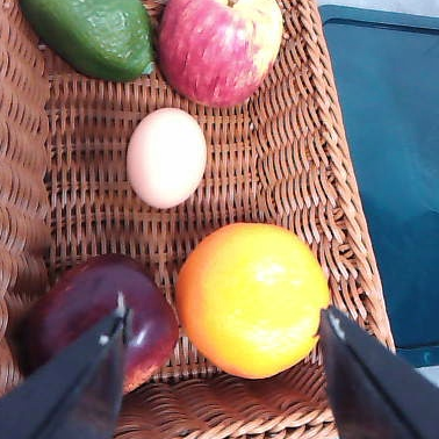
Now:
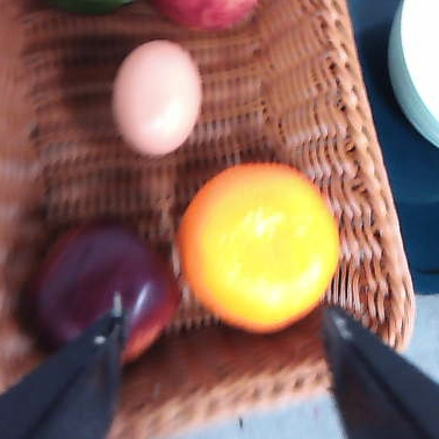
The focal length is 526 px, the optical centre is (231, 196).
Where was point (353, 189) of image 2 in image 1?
[341, 254]
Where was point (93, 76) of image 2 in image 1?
[108, 134]
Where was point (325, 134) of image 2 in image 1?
[316, 203]
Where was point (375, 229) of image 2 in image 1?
[361, 291]
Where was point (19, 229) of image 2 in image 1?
[25, 263]
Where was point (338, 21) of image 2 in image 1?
[331, 108]
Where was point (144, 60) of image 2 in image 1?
[160, 123]
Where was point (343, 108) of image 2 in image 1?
[333, 181]
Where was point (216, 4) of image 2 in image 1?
[228, 82]
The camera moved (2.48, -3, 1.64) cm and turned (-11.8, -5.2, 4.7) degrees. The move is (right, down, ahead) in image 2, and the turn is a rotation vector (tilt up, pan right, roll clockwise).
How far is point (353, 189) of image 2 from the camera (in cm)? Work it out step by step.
Match in image 1: (341, 254)
Lens distortion: small
Corrected for the turn = (341, 254) rotated by (11.8, 5.2, -4.7) degrees = (392, 134)
Shift in y = 134 − 189 = -55 px
Pixels from centre = 134 − 196 = -62 px
Depth = (focal length × move down − pixels from centre × move ahead) ÷ shift = (526 × (-3) − (-62) × 1.64) ÷ (-55) = (-1578 − (-101.68)) ÷ (-55) = -1476.32 ÷ (-55) = 26.8 cm
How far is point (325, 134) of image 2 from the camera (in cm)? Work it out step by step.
Match in image 1: (316, 203)
Lens distortion: small
Corrected for the turn = (316, 203) rotated by (11.8, 5.2, -4.7) degrees = (364, 83)
Shift in y = 83 − 134 = -51 px
Pixels from centre = 83 − 196 = -113 px
Depth = (focal length × move down − pixels from centre × move ahead) ÷ shift = (526 × (-3) − (-113) × 1.64) ÷ (-51) = (-1578 − (-185.32)) ÷ (-51) = -1392.68 ÷ (-51) = 27.3 cm
